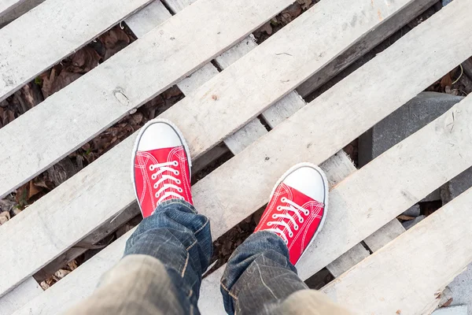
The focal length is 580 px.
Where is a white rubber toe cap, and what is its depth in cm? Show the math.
Pixel: (159, 137)
Edges: (139, 139), (178, 134)
Apparent size = √((178 − 139)² + (139 − 134)²) = 39 px
Actual size ≈ 7.1 cm
Depth = focal length × actual size / apparent size = 580 × 7.1 / 39 = 105.6 cm
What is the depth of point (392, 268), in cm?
103.4
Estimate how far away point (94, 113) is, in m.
1.023
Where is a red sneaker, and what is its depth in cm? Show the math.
Pixel: (297, 208)
Edges: (290, 261), (309, 163)
Apparent size = √((309 − 290)² + (261 − 163)²) = 100 px
Actual size ≈ 18.4 cm
Depth = focal length × actual size / apparent size = 580 × 18.4 / 100 = 106.7 cm
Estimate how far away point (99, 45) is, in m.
1.114
